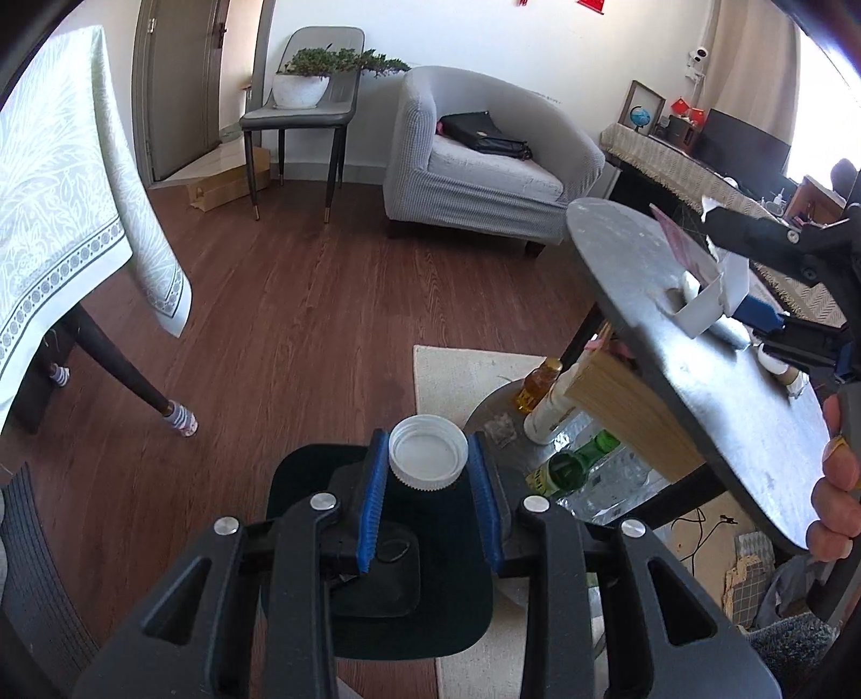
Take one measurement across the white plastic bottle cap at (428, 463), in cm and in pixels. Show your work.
Real span ≈ 3.1 cm
Edge pixels: (428, 414), (428, 491)
Span in pixels = 491 - 414 = 77 px
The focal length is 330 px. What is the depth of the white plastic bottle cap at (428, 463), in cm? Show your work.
Depth = focal length · real span / span in pixels = 330 · 3.1 / 77 = 13.3 cm
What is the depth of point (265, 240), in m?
1.03
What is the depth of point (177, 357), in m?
0.65
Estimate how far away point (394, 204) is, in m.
1.00
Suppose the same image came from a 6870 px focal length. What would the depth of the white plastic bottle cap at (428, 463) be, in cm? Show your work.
Depth = focal length · real span / span in pixels = 6870 · 3.1 / 77 = 276.6 cm
